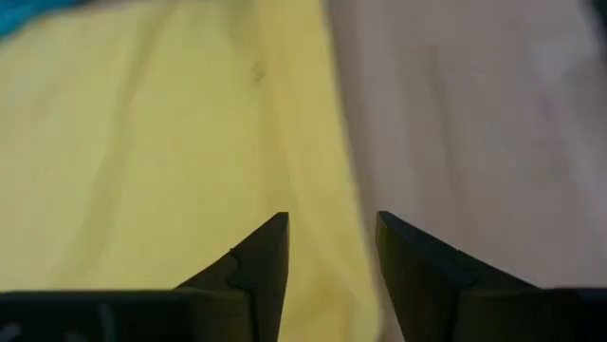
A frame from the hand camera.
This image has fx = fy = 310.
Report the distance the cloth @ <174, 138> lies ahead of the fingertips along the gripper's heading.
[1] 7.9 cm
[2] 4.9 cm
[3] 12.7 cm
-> 3
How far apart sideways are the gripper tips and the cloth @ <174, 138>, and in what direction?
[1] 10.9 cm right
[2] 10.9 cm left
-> 2
